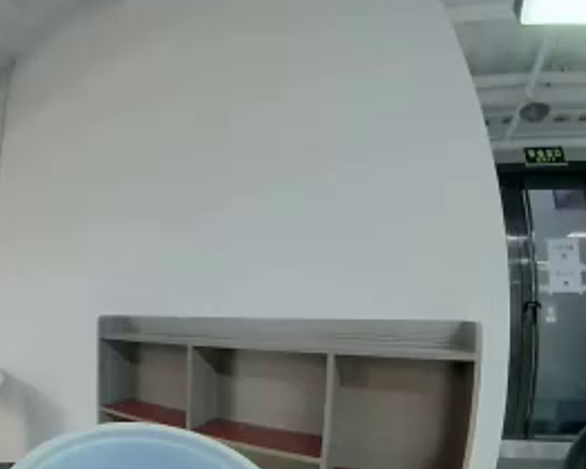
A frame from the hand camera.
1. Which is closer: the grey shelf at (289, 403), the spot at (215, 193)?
The grey shelf at (289, 403)
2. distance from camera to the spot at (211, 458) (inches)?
3.2 in
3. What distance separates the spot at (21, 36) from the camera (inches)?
57.1 in
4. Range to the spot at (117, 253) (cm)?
100.0 cm
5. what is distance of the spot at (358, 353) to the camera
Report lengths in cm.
62.7 cm
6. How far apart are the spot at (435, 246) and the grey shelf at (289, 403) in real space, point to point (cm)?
47.3 cm
